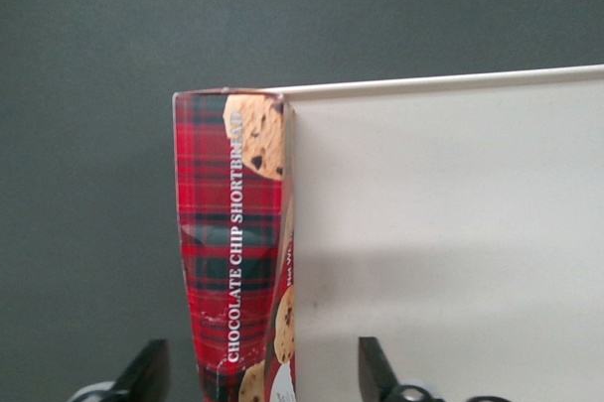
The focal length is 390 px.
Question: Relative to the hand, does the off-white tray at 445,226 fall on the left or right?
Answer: Right

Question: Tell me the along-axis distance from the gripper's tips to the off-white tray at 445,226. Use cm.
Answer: 6.7 cm

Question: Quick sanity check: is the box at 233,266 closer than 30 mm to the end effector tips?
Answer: No

